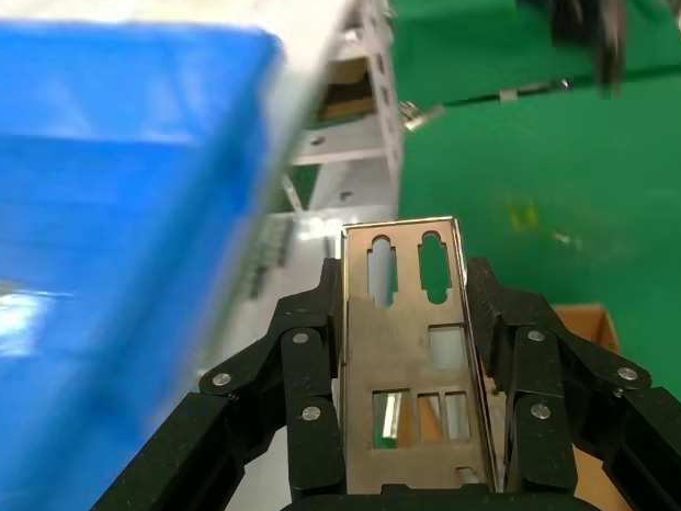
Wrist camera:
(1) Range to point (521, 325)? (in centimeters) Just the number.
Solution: 12.0
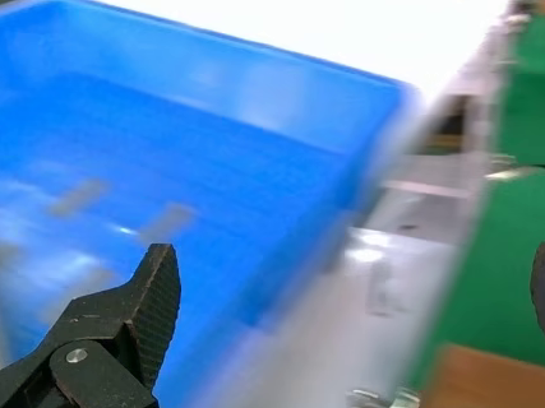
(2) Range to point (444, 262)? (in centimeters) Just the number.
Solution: 89.2
